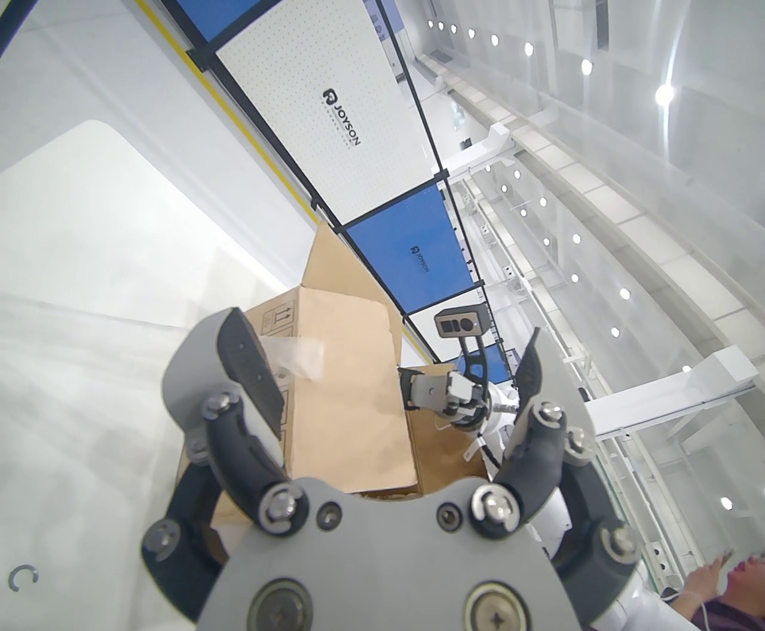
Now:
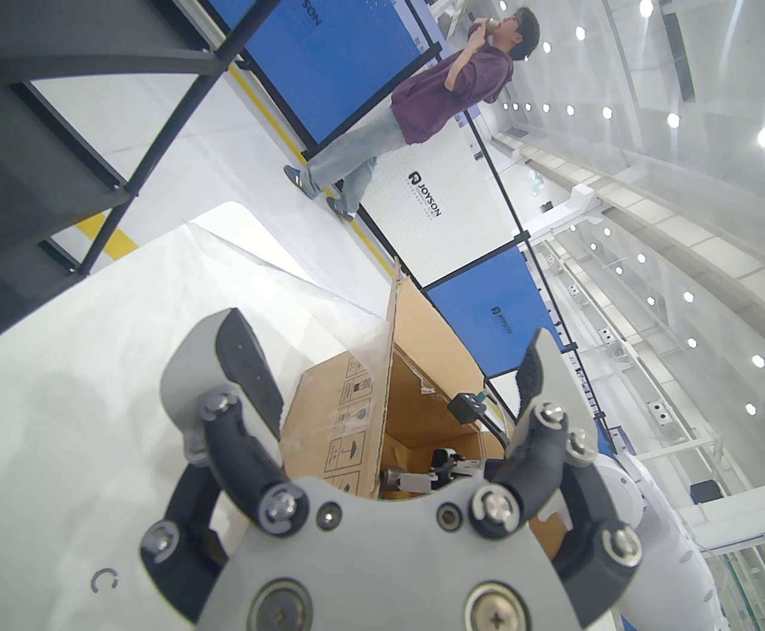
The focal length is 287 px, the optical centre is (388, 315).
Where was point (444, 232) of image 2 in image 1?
[363, 164]
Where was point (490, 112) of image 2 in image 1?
[414, 27]
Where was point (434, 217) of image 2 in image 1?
[352, 146]
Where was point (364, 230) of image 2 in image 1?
[271, 155]
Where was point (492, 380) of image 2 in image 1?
[411, 316]
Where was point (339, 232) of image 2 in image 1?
[241, 155]
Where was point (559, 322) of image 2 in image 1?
[471, 261]
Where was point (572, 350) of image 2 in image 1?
[480, 286]
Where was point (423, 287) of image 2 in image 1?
[343, 225]
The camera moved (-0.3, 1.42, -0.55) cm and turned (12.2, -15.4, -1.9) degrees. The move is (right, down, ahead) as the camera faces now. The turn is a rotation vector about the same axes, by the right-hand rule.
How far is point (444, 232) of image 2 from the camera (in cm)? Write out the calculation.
Same point in image 1: (363, 164)
Lens distortion: small
Without the rotation = (363, 164) rotated by (-12.2, 15.4, 1.9) degrees = (444, 234)
Parallax in y = 234 − 232 = 2 px, too small to triangulate
Depth by eye ≈ 243.5 cm
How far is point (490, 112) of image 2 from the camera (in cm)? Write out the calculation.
Same point in image 1: (414, 27)
Lens distortion: too large to triangulate
Depth by eye ≈ 532.3 cm
